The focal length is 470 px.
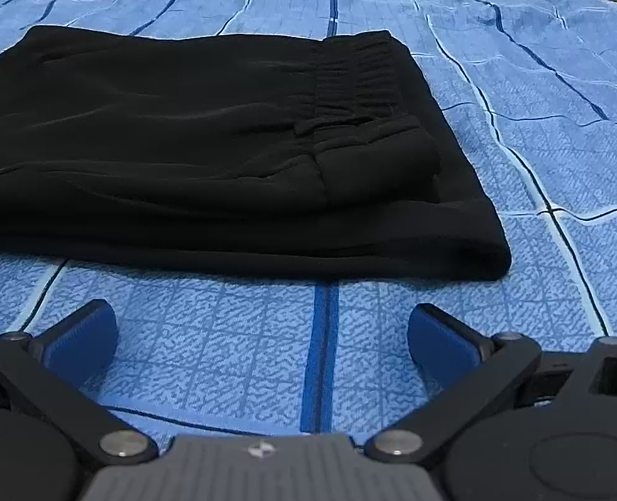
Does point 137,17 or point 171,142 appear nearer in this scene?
point 171,142

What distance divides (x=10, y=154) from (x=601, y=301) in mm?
273

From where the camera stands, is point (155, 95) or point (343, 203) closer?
point (343, 203)

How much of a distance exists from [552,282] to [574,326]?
0.022 m

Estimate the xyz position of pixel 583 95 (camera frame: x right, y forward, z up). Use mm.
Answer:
(223, 314, 116)

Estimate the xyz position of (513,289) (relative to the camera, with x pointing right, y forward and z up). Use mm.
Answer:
(75, 161, -16)

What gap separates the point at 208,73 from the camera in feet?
0.855

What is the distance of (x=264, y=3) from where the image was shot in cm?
47.4

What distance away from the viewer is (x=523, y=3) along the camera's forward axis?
51.8 centimetres

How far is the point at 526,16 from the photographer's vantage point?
19.00 inches

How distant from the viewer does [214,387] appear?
13.3cm

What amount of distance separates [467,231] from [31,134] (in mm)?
214

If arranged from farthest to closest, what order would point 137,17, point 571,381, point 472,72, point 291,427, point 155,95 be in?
1. point 137,17
2. point 472,72
3. point 155,95
4. point 291,427
5. point 571,381

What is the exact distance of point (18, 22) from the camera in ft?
1.581

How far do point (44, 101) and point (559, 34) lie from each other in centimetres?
53.1

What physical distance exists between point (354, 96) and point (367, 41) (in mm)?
55

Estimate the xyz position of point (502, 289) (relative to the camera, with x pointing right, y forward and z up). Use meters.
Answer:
(0.071, 0.161, -0.016)

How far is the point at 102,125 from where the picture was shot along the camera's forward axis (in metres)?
0.211

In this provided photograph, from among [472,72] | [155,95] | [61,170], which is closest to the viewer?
[61,170]

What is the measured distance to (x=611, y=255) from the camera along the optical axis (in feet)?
0.561

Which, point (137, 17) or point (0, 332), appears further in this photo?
point (137, 17)

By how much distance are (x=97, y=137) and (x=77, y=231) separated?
6.7cm

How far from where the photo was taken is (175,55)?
0.901ft
